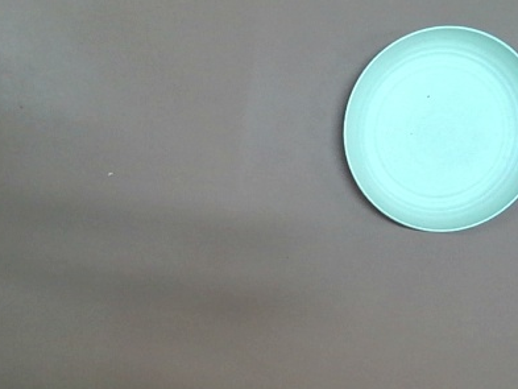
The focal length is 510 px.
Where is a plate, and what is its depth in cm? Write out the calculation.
Location: (444, 124)
Opposite edges: (445, 27), (445, 231)
Apparent span = 231 - 27 = 204 px
Physical span ~ 22.5 cm
Distance from the camera = focal length * physical span / apparent span = 510 * 22.5 / 204 = 56.2 cm
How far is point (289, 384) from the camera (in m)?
0.641
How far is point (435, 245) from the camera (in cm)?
60.6
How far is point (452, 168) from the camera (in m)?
0.587
